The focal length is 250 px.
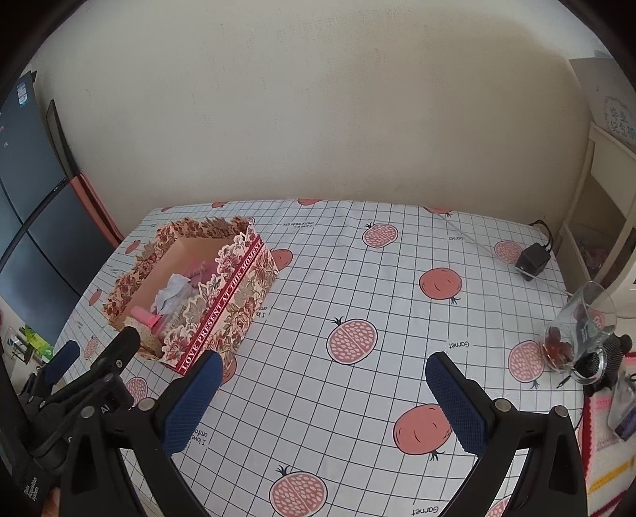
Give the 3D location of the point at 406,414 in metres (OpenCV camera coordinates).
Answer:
(0.096, 0.154, 0.241)

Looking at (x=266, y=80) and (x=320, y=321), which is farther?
(x=266, y=80)

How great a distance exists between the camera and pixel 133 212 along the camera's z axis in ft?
3.30

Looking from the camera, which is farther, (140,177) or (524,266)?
(140,177)

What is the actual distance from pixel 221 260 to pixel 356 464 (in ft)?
0.96

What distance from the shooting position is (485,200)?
1.476 ft

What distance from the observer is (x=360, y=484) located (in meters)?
0.20

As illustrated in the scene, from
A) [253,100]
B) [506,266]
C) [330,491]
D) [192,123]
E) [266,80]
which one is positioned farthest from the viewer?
[192,123]

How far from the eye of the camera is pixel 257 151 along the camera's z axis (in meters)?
0.56

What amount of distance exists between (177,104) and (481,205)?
0.86 metres

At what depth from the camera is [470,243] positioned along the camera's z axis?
1.261ft

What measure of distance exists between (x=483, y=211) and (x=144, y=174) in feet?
3.89

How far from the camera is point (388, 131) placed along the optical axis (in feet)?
1.39

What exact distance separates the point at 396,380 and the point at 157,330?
1.079 ft

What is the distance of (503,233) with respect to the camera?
0.39 metres

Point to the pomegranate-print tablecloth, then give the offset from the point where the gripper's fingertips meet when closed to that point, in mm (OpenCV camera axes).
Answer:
(358, 286), offset (54, -28, 242)

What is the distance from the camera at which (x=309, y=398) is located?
275mm

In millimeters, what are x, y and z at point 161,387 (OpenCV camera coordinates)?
(-260, 173, 307)
